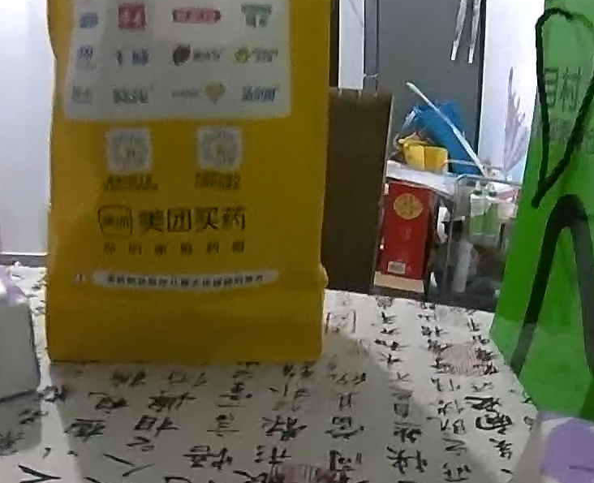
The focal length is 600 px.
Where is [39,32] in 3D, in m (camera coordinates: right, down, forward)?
(-1.083, -1.004, 2.448)

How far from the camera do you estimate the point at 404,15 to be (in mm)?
2718

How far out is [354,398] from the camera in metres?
0.35

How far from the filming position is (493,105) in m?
2.58

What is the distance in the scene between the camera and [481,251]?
1888 mm

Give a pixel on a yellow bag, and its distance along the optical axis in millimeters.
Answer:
[189,128], 308 millimeters

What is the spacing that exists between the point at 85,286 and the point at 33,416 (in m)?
0.08

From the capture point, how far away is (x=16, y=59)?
246.3 centimetres

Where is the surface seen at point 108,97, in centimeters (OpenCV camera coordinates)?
(-9.3, -7.8, 29.7)

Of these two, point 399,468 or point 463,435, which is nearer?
point 399,468

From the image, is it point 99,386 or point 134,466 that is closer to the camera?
point 134,466

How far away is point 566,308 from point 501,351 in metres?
0.10

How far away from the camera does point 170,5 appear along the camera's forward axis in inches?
11.13

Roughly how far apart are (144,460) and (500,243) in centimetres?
175.3

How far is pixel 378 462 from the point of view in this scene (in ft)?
0.94

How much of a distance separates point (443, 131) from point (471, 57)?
0.58 m

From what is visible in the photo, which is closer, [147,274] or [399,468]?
[399,468]

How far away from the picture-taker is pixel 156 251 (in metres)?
0.33
